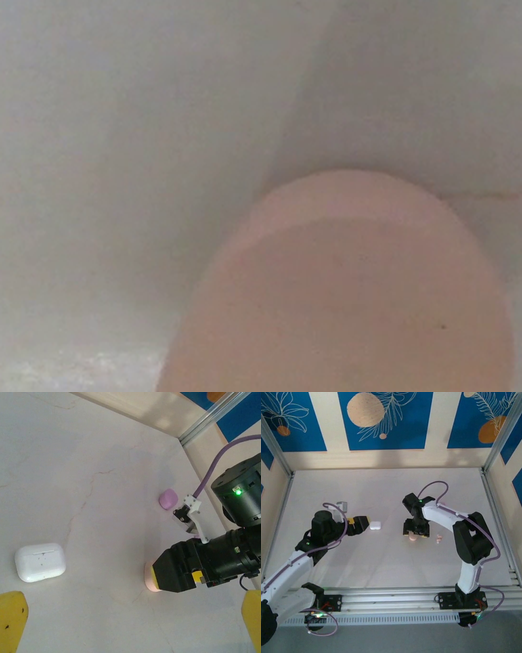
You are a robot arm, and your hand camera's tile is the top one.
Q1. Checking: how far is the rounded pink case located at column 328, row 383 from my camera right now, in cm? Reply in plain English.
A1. The distance from the camera to the rounded pink case located at column 328, row 383 is 9.1 centimeters.

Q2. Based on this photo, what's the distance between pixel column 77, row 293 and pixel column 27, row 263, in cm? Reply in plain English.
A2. As the crow flies, pixel column 77, row 293 to pixel column 27, row 263 is 0.9 centimeters.

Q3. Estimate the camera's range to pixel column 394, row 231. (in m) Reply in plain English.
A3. Pixel column 394, row 231 is at a depth of 0.089 meters.

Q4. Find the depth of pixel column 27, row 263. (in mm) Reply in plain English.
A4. Along the camera's viewing axis, pixel column 27, row 263 is 115 millimeters out.

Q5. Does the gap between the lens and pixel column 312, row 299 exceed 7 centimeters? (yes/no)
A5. Yes.

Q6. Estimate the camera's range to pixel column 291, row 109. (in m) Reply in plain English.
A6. The camera sees pixel column 291, row 109 at a depth of 0.102 meters.

